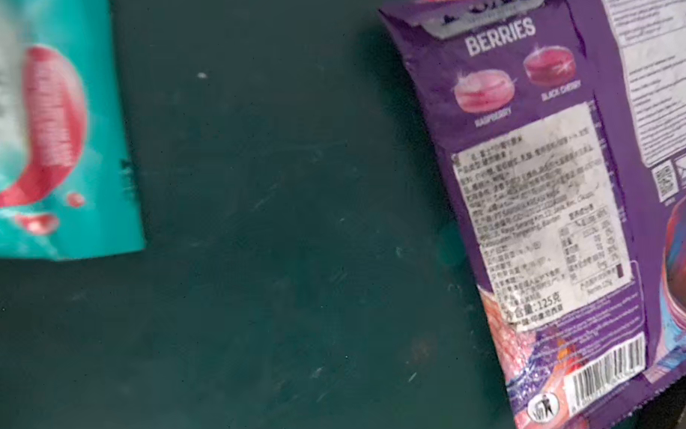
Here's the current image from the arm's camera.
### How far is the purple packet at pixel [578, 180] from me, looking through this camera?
16.3 cm

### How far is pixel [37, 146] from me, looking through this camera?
13.3 cm

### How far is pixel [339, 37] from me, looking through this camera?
16.7 cm

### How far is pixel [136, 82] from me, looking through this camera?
15.3 cm

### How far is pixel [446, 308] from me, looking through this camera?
17.6 cm

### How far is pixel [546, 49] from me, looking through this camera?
15.9 cm

